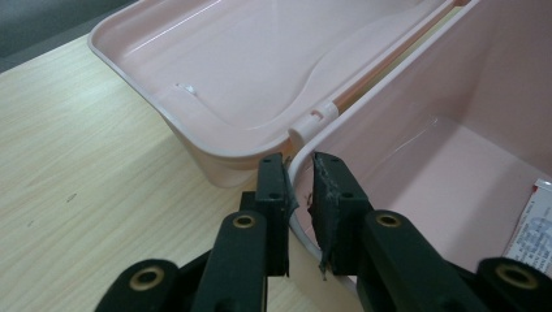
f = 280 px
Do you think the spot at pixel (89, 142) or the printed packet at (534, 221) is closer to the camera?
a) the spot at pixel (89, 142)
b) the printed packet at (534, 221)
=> b
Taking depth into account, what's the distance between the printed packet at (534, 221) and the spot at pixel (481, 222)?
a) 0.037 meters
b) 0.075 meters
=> a
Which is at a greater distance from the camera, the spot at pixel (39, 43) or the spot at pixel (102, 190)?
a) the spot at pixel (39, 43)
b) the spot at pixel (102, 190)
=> a
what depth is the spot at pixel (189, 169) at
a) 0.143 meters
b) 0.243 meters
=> b
